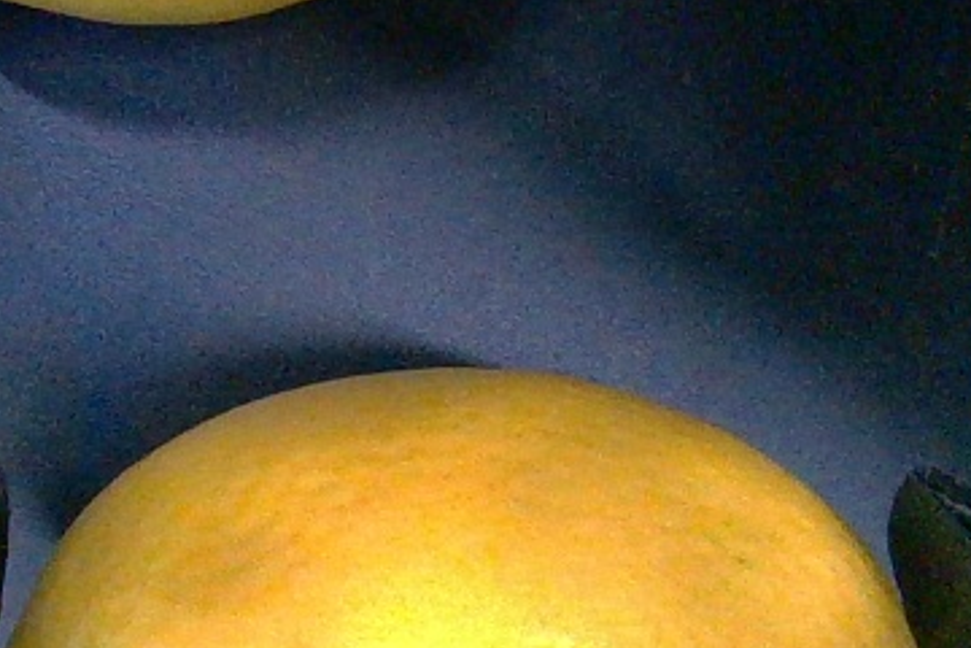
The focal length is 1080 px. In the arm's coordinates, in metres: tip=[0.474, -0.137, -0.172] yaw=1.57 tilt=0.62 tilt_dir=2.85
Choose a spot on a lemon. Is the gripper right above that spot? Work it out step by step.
Lemon: at (467, 625)
Where the gripper would land: (443, 500)
Gap right in the image ≈ -0.005 m, after correcting for the viewing angle (in raw pixels, the point is right of the landing spot)
Gap up in the image ≈ -0.004 m
Image right, in the arm's axes = (cos(yaw), sin(yaw)) = (cos(1.57), sin(1.57)) = (0.001, 1.000)
Image up, in the arm's axes = (-sin(yaw), cos(yaw)) = (-1.000, 0.001)
Move = gap right × image right + gap up × image up = -0.005 × (0.001, 1.000) + (-0.004) × (-1.000, 0.001) = (0.004, -0.005) m
New position = tip + move = (0.474, -0.137) + (0.004, -0.005) = (0.478, -0.142) m
Distance to move = √(0.004² + (-0.005)²) = 0.006 m
Lined up (within 0.02 m)? 0.006 < 0.02, so yes
